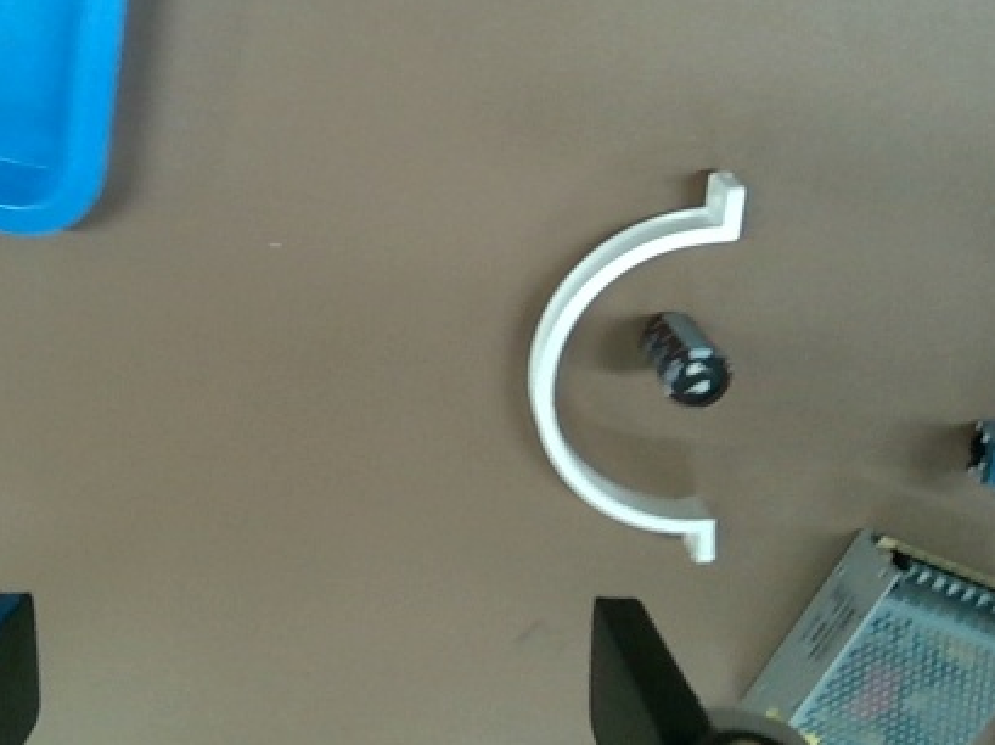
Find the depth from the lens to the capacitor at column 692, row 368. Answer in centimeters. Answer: 42
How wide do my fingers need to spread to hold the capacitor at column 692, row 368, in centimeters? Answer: 3
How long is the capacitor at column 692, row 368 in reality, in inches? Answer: 2
